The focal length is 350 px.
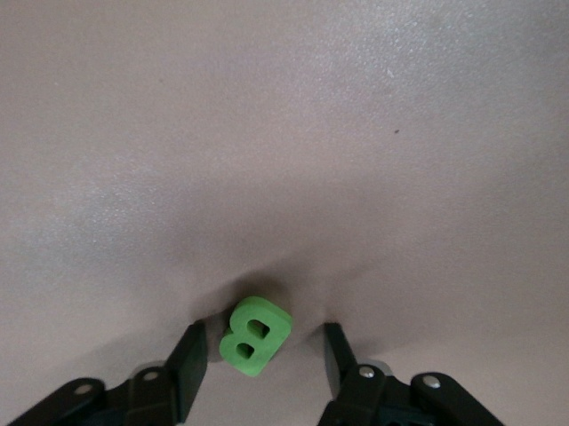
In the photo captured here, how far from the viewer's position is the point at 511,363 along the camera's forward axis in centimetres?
15.1

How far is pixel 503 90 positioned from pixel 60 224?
0.620 feet

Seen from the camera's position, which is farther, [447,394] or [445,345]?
[445,345]

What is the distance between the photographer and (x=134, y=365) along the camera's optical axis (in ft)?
0.529

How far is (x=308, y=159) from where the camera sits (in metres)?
0.138

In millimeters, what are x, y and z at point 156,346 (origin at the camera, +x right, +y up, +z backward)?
(-60, -61, -158)

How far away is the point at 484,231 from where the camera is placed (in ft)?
0.460

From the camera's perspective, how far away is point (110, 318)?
0.514ft

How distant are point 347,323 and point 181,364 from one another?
0.071m

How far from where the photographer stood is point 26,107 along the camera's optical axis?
13.9 centimetres

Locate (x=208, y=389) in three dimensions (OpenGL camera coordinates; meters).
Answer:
(-0.037, -0.083, -0.162)

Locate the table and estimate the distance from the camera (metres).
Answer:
[356, 133], 0.135 metres

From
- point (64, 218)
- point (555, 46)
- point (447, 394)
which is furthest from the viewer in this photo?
point (64, 218)

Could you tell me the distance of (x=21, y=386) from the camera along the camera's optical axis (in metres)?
0.167

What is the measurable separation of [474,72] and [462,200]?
4.9 centimetres

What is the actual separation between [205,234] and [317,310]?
2.31 inches

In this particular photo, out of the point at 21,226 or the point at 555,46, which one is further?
the point at 21,226

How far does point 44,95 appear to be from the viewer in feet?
0.453
